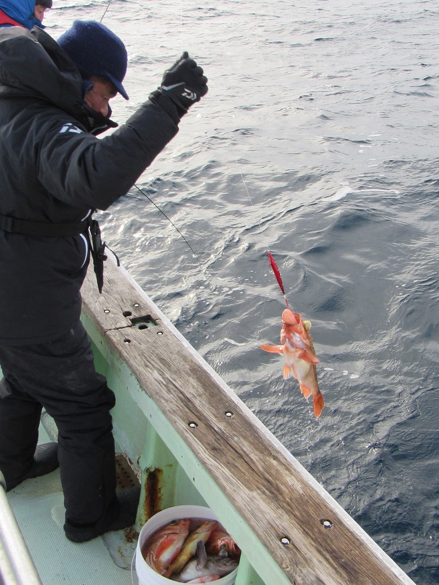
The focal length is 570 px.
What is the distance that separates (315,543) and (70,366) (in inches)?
50.1

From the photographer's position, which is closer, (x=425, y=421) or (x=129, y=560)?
(x=129, y=560)

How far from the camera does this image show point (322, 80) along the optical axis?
1526 cm

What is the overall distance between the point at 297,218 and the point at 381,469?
4252mm

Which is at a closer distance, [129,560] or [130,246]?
[129,560]

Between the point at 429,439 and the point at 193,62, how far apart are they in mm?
3138

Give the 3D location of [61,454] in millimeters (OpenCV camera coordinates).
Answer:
(-727, 748, 2648)

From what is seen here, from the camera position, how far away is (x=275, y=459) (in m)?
2.20

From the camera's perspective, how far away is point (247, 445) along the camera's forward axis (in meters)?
2.27

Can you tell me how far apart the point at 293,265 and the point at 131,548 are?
403 centimetres

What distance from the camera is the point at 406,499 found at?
11.9 feet

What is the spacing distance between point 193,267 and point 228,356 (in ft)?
5.64

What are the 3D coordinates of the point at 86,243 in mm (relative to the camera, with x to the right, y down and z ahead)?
(-590, -215, 2551)

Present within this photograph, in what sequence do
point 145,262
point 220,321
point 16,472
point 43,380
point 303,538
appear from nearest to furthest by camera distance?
point 303,538 < point 43,380 < point 16,472 < point 220,321 < point 145,262

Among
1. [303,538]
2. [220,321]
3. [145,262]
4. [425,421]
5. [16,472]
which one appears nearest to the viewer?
[303,538]

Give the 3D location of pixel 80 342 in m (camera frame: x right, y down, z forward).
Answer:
(-0.62, 0.22, 2.58)

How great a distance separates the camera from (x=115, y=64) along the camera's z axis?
2.37 metres

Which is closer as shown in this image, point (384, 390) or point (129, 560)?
point (129, 560)

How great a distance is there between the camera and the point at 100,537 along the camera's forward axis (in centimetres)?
283

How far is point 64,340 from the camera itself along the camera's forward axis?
8.19 ft

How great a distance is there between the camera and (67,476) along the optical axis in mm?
2650

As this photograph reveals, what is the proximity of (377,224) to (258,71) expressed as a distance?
34.3 ft

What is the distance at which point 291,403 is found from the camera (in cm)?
443
